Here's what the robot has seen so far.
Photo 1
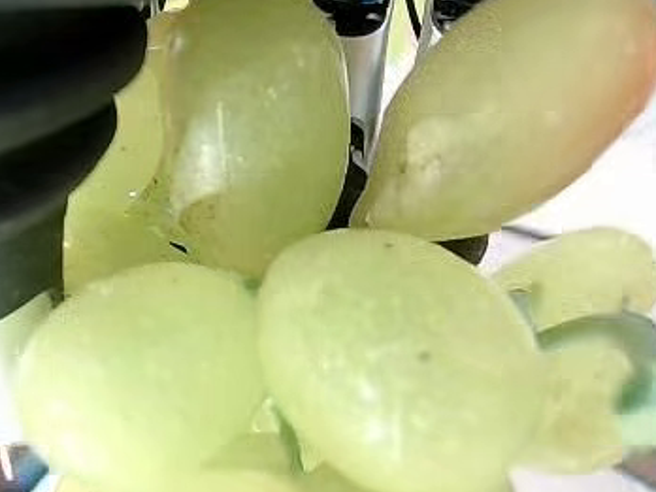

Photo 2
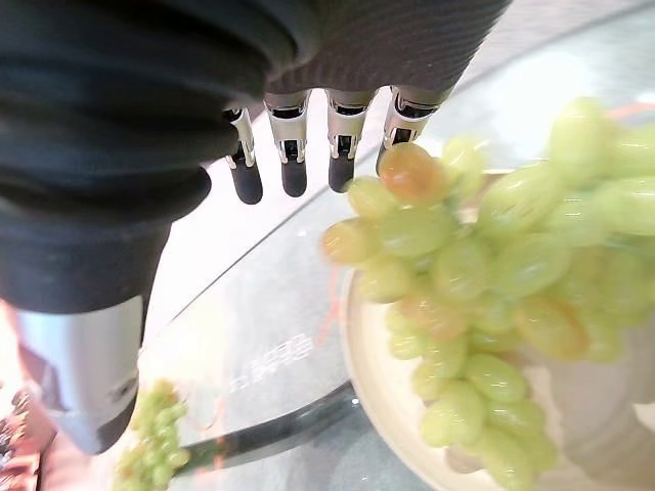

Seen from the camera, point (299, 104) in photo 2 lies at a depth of 0.125 metres.
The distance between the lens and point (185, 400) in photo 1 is 0.063 metres.
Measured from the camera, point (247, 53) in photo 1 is 0.079 metres away.
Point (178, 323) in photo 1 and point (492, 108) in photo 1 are 0.044 metres apart.
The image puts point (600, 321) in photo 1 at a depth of 0.080 metres.
